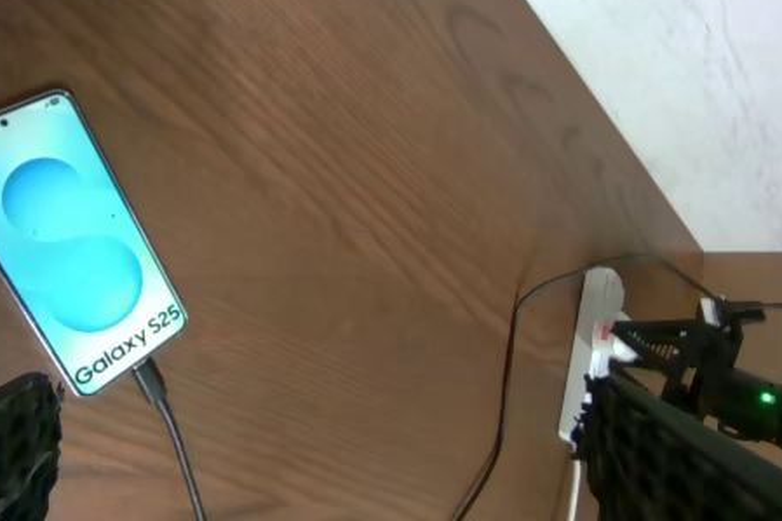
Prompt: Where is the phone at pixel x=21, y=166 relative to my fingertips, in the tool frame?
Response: left 14.0 cm, down 2.7 cm and forward 17.7 cm

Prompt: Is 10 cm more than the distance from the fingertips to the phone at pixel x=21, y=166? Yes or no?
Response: no

